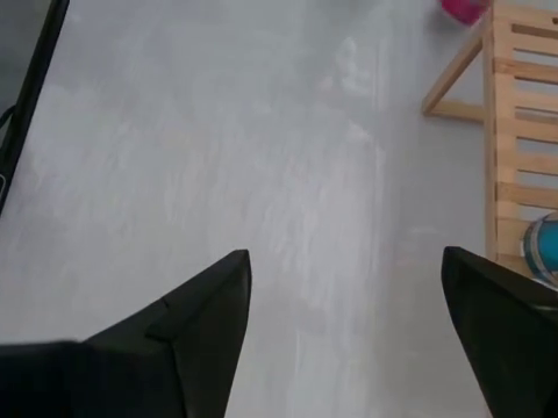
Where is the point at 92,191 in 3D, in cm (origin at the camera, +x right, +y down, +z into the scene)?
(-20.9, -2.0, 44.5)

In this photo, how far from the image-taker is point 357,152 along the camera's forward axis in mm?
458

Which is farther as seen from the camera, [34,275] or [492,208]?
[34,275]

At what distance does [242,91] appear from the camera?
0.478 meters

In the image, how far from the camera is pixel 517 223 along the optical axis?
0.863ft

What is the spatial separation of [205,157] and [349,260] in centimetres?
20.7

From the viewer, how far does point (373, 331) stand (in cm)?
40.7

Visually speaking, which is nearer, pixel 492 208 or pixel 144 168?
pixel 492 208

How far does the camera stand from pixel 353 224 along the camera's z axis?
0.436m

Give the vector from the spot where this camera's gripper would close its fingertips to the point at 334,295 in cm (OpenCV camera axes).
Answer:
(4.2, 7.7, 30.8)

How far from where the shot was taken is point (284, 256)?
0.427 m

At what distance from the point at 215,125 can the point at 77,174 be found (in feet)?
0.544

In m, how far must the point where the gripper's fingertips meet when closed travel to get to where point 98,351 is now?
0.076

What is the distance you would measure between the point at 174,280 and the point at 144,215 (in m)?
0.082

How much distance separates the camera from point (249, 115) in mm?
470

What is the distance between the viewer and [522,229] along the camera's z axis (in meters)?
0.261

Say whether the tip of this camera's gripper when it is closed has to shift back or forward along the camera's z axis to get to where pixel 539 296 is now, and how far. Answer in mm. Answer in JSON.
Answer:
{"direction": "back", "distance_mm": 35}

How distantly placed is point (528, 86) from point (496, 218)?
0.120 metres

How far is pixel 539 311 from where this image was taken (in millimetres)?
66

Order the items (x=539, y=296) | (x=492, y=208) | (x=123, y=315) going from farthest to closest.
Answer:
(x=123, y=315)
(x=492, y=208)
(x=539, y=296)

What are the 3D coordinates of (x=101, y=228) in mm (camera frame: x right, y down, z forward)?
(-194, 21, 434)

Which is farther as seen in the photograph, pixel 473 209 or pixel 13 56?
pixel 13 56

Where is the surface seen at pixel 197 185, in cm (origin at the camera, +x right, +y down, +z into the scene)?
(-9.3, -2.8, 44.7)

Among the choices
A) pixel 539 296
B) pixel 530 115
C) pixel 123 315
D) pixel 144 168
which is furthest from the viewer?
pixel 144 168

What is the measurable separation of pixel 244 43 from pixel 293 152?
0.540 ft

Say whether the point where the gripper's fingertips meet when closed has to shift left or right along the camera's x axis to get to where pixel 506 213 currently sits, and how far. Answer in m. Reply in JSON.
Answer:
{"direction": "right", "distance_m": 0.148}

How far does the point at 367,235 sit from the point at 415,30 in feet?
0.976
